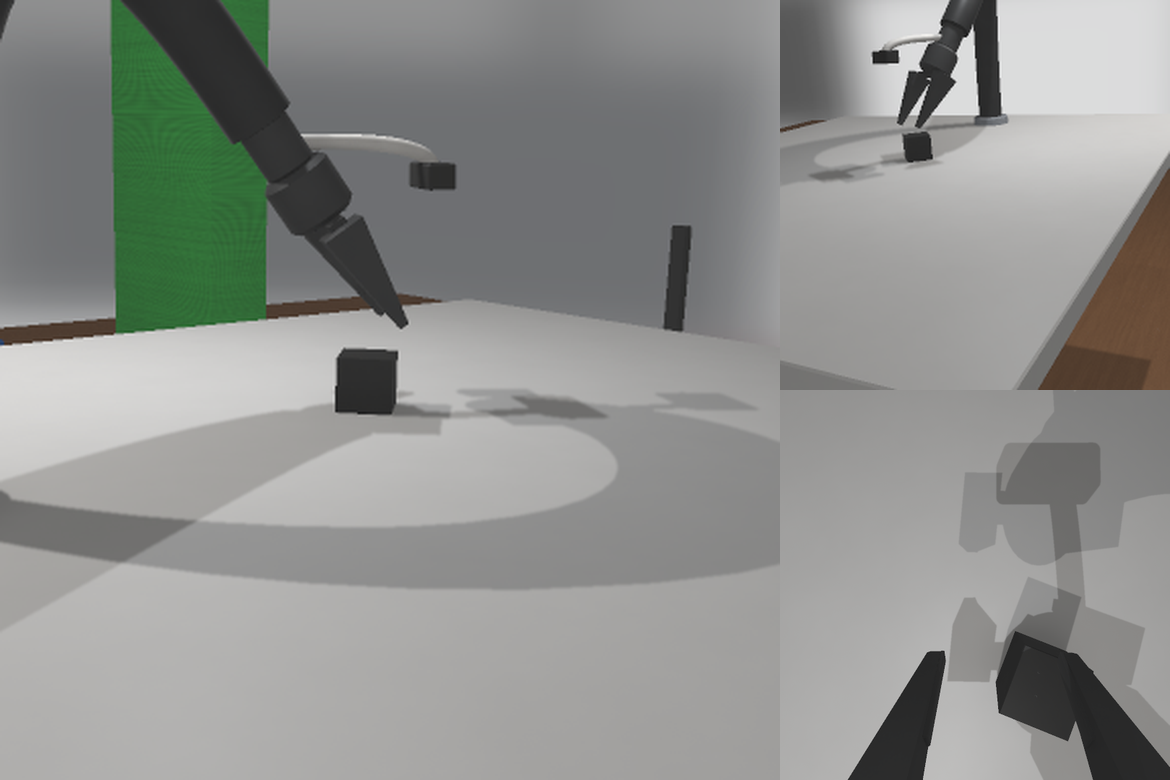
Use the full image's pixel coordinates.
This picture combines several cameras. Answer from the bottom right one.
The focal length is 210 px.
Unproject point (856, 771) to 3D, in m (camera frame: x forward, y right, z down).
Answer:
(0.066, -0.037, 0.058)

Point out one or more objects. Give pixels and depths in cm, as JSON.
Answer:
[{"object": "cube", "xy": [1034, 687], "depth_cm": 13.6}]

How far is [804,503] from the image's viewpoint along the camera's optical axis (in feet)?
0.667

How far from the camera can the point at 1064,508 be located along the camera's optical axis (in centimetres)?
18.8

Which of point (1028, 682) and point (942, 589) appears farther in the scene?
point (942, 589)

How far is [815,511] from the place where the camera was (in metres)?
0.202

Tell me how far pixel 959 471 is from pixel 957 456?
0.014 m

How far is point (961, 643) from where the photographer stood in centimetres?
18.9

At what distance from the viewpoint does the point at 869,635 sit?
19.5 centimetres

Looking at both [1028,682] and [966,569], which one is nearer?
[1028,682]

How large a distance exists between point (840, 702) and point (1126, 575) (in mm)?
286

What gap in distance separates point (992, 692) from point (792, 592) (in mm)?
209

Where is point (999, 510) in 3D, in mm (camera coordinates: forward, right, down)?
(191, 24, -71)

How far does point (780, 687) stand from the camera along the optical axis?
0.199 meters

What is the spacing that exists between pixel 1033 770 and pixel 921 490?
0.904 ft

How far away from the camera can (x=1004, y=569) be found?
0.189 meters

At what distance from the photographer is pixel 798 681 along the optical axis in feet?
0.649

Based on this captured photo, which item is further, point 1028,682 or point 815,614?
point 815,614
